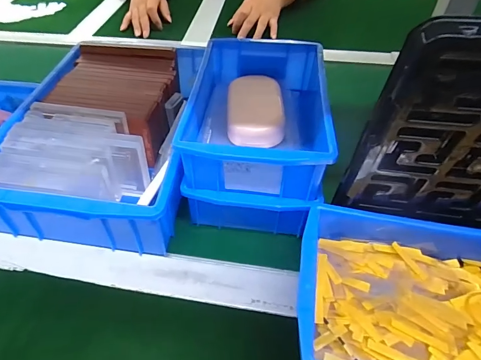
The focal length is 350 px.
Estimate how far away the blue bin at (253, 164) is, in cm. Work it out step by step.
Opposite edges: (173, 141), (337, 141)
Physical span ~ 16.9 cm
Span in pixels = 337 - 173 = 164 px
Depth = focal length * physical span / span in pixels = 350 * 16.9 / 164 = 36.1 cm
